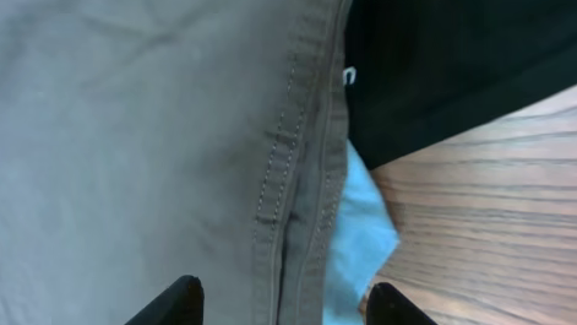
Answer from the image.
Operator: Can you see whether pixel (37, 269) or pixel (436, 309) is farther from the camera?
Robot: Pixel (37, 269)
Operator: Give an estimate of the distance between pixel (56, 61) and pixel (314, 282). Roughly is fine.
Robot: 0.16 meters
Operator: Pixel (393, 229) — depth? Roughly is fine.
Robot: 0.20 meters
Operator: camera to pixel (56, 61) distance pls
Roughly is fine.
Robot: 0.19 meters
